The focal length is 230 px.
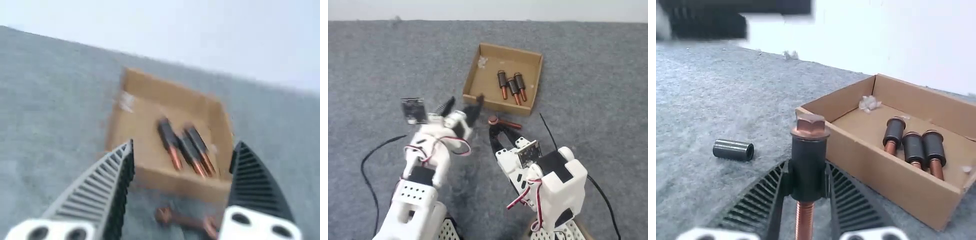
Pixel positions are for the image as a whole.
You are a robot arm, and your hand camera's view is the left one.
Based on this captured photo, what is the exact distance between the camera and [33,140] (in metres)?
0.245

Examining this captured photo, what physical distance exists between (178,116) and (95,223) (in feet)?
0.967

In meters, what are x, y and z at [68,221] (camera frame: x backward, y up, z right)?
(-0.077, -0.035, -0.030)

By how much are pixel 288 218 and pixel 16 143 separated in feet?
0.814

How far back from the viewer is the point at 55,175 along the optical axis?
230 millimetres

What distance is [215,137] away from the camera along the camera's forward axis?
35.1 centimetres

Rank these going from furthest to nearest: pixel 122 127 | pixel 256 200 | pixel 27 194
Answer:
1. pixel 122 127
2. pixel 27 194
3. pixel 256 200

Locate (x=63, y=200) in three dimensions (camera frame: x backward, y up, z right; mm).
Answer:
(-86, -31, -35)

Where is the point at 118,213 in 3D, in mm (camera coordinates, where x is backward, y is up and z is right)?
(-95, -40, -16)

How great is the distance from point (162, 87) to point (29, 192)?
0.219 m

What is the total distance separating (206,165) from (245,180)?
0.220 meters

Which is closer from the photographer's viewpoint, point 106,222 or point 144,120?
point 106,222

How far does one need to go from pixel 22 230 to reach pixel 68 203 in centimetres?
1.8

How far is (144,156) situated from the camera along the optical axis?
29.2 cm

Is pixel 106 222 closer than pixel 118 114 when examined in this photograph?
Yes

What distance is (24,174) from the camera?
22.0cm

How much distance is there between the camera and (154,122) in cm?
33.7

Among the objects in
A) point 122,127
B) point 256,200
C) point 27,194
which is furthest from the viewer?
point 122,127

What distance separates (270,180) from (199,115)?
296 mm

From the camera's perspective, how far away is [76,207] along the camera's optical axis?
3.33 inches

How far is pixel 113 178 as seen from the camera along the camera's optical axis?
3.93 inches

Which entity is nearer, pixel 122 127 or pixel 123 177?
pixel 123 177

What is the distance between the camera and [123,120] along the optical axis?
0.317 meters
